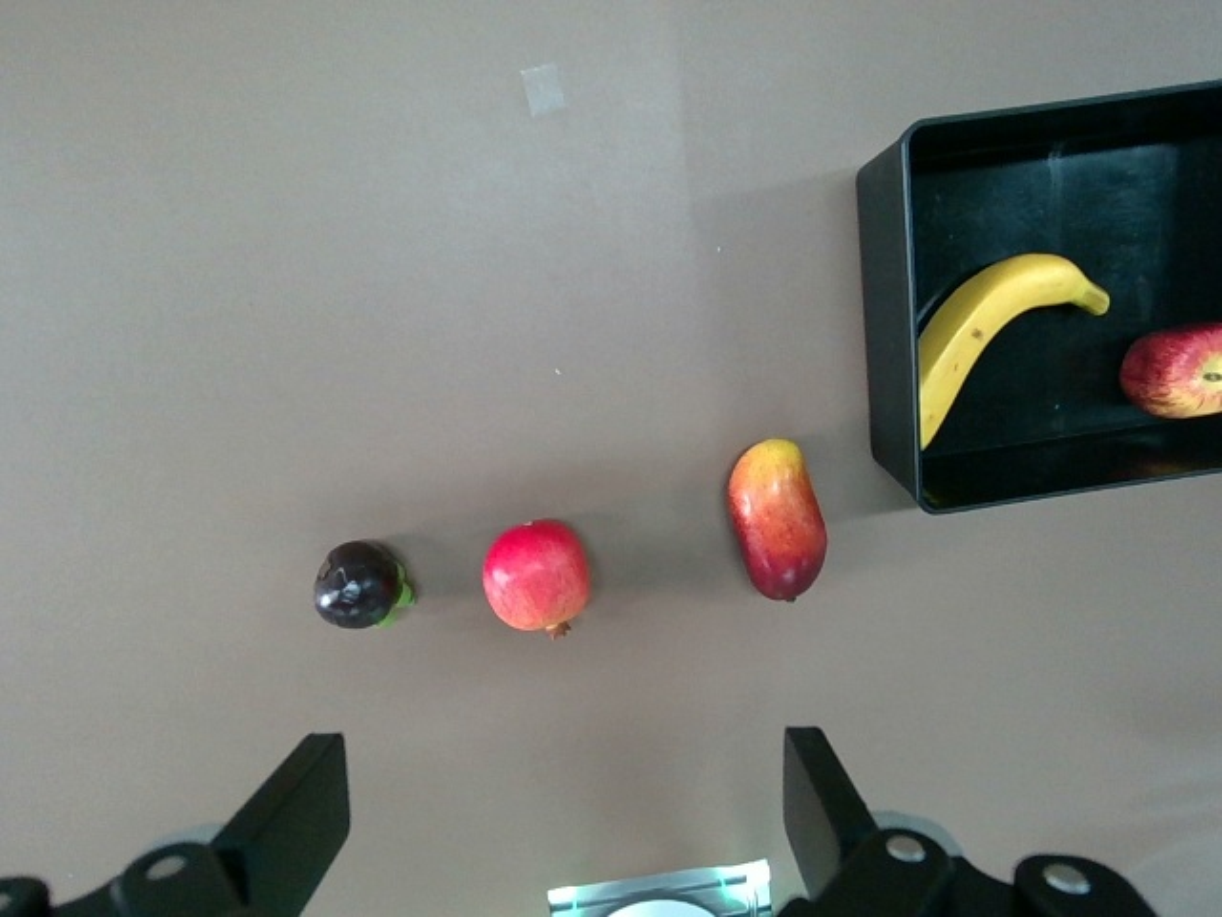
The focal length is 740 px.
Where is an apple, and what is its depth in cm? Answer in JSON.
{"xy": [1180, 371], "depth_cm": 51.1}
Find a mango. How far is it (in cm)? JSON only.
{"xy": [779, 518], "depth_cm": 52.3}
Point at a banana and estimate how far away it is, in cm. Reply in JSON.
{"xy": [974, 335], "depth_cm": 51.7}
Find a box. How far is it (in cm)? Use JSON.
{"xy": [890, 327], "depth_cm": 48.6}
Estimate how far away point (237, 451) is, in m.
0.54
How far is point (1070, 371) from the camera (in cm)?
56.3
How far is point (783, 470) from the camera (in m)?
0.53
